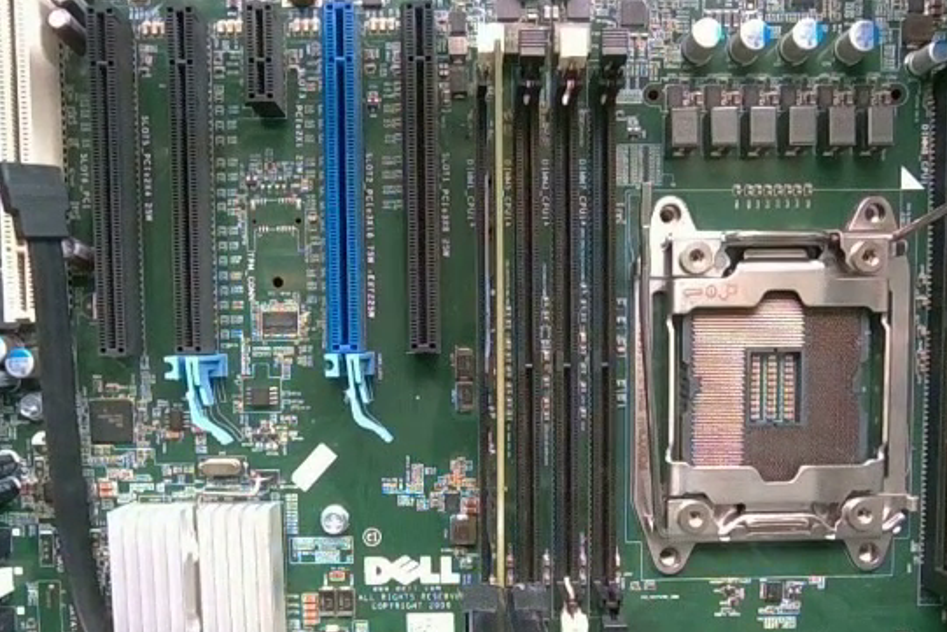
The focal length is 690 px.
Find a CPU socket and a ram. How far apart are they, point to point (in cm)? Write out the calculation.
CPU socket: pixel (776, 386), depth ≈ 18.8 cm
Ram: pixel (501, 314), depth ≈ 18.5 cm
Offset in the image plane ≈ 7.8 cm
Depth offset = 18.8 - 18.5 = 0.3 cm
Total distance = √(offset in the image plane² + depth offset²) = √(7.8² + 0.3²) = 7.8 cm
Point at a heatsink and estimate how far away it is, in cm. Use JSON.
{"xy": [198, 578], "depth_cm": 18.6}
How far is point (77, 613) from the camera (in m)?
0.187
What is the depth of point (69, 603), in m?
0.194
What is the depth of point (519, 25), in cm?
18.3
